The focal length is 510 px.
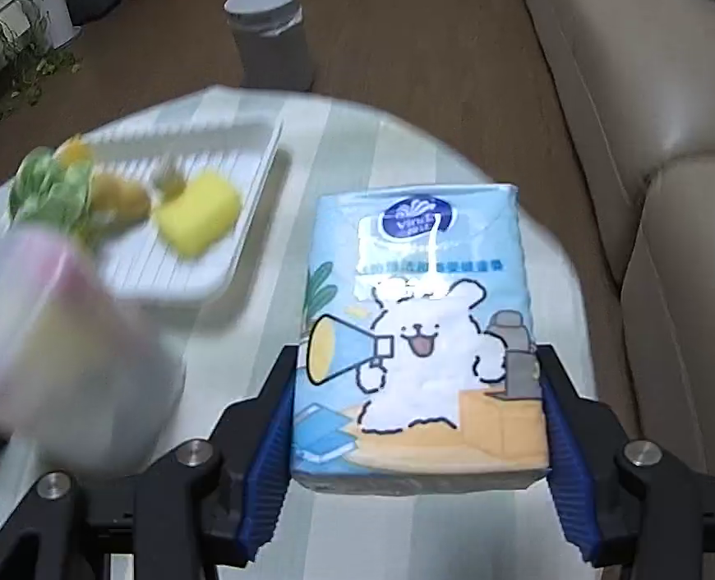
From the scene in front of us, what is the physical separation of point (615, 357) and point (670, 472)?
0.756m

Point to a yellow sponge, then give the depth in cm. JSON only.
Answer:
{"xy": [197, 215], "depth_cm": 37.3}

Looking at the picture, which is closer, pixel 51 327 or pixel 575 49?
pixel 51 327

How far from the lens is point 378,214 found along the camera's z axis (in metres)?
0.129

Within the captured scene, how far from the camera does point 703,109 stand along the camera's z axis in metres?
0.530

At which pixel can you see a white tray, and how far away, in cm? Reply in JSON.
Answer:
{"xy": [226, 269], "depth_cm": 32.7}

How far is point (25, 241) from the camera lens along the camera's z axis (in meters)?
0.235

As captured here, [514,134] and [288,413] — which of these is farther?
[514,134]

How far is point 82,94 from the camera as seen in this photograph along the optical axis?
5.395 feet

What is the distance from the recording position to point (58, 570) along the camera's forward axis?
0.058 metres

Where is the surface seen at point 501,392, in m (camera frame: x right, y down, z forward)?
(0.030, 0.022, 0.103)

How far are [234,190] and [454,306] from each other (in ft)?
1.000

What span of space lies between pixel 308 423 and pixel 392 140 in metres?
0.366

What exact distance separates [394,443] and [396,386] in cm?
1.3

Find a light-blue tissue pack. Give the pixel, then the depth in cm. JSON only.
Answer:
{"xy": [419, 334], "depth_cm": 11.3}

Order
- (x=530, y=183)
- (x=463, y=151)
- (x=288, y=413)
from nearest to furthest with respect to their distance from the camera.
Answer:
(x=288, y=413) → (x=530, y=183) → (x=463, y=151)

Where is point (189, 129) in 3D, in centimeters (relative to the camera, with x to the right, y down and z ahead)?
(-16.3, -14.8, 44.5)

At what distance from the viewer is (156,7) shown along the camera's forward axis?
210.3 centimetres

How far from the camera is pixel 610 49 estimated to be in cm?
68.4

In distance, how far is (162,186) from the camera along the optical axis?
38.0 cm
